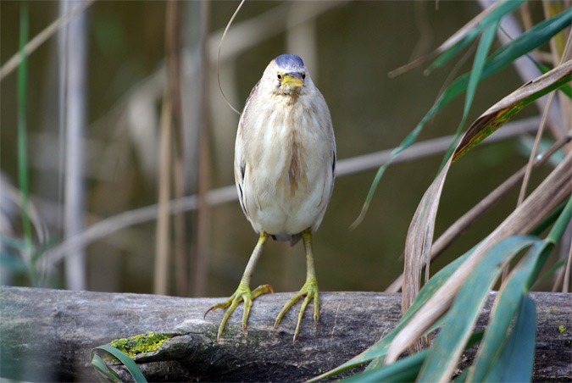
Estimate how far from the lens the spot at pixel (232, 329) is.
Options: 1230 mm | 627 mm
627 mm
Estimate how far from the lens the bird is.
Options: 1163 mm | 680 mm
680 mm
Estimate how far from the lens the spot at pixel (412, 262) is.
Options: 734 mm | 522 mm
522 mm
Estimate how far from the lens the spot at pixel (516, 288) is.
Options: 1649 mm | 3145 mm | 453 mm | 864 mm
453 mm
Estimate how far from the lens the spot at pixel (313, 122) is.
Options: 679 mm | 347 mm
679 mm
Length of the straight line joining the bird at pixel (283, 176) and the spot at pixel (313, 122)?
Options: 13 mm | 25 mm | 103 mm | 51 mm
51 mm
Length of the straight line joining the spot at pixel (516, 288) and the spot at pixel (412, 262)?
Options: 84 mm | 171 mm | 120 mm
84 mm
